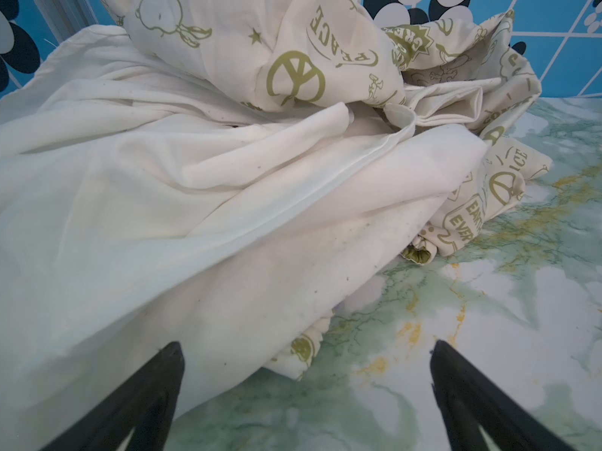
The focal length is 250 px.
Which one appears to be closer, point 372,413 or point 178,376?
point 178,376

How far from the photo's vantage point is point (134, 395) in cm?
7.3

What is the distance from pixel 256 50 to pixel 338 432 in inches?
7.89

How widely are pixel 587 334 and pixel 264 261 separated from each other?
22.2cm

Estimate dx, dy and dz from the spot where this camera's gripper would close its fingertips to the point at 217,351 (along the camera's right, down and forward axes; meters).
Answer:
(-0.039, 0.008, 0.021)

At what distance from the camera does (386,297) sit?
0.188 meters

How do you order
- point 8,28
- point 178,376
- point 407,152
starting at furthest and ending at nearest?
point 8,28 → point 407,152 → point 178,376

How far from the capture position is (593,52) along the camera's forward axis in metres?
0.367

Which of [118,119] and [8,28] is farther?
[8,28]

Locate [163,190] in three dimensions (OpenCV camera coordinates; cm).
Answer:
(-6.6, -1.6, 12.2)

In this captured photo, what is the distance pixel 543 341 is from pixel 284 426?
0.572 feet

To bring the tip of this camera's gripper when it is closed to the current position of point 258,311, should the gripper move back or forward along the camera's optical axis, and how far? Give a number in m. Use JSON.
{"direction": "forward", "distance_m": 0.024}

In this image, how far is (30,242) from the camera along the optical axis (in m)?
0.107

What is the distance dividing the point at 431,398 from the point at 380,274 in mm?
76

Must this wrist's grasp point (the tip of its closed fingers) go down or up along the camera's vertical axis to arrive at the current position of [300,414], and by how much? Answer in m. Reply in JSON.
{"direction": "down", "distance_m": 0.054}

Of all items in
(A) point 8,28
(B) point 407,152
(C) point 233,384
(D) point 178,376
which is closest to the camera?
(D) point 178,376

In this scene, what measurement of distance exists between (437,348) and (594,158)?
371mm

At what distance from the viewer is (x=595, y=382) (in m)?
0.155

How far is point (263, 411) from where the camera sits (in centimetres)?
14.9

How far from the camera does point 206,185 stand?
0.125 meters

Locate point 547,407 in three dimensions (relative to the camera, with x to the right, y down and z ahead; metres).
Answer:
(0.142, 0.098, 0.149)

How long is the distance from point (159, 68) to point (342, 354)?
21.8cm

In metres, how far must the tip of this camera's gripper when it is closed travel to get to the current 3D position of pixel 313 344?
0.030

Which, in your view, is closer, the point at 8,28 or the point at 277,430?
the point at 277,430

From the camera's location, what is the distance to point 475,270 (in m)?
0.200

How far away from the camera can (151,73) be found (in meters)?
0.171

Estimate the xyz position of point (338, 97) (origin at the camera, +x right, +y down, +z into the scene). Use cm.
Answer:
(2.3, -7.3, 14.8)
